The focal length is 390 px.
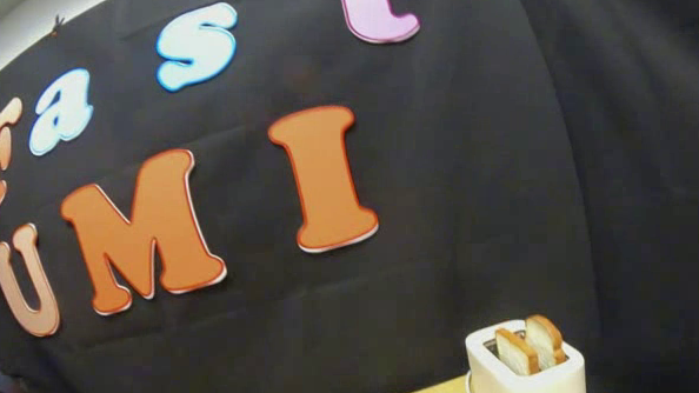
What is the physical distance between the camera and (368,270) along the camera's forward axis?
725 mm

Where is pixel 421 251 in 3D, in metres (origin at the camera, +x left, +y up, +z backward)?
(-0.145, -0.125, -0.733)

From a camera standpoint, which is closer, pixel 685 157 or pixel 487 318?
pixel 685 157

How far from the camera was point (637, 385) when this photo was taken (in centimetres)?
56.8

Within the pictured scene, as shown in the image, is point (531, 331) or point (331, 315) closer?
point (531, 331)

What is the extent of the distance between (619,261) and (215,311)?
0.875 m

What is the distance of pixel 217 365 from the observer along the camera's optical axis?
2.286 feet

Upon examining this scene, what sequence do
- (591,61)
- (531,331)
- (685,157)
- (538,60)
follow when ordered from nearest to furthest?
(531,331) < (685,157) < (591,61) < (538,60)

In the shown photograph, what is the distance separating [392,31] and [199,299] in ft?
2.446

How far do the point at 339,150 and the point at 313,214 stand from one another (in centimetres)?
15.0

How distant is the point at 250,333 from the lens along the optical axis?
70.5cm

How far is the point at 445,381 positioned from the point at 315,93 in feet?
2.366

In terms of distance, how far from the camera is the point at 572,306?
739mm

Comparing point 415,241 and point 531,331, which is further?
point 415,241

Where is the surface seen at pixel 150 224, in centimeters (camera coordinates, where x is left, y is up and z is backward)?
(41.8, -4.3, -69.6)

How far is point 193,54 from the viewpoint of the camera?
28.29 inches

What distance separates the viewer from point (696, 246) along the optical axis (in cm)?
45.5

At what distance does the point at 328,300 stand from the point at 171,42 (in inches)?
29.19

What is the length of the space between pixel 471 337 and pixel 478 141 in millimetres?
452

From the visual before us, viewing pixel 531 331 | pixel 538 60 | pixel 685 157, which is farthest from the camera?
pixel 538 60

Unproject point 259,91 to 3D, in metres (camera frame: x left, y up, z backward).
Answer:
(0.191, 0.245, -0.724)

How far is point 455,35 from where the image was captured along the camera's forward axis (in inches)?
29.79

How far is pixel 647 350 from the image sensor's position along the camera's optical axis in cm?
55.3
